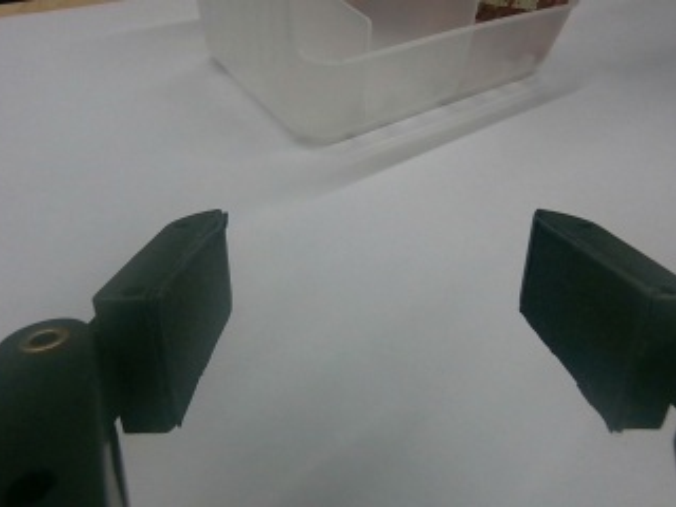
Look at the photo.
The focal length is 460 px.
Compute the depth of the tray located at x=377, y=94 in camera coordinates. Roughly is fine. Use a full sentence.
The tray located at x=377, y=94 is at a depth of 24 centimeters.
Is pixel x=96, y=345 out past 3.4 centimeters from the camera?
Yes.
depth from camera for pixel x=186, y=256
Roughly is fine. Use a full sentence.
Measured from the camera, pixel x=186, y=256 is 8 centimeters away.
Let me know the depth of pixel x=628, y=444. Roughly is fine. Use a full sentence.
In camera coordinates, pixel x=628, y=444 has a depth of 15 centimeters.
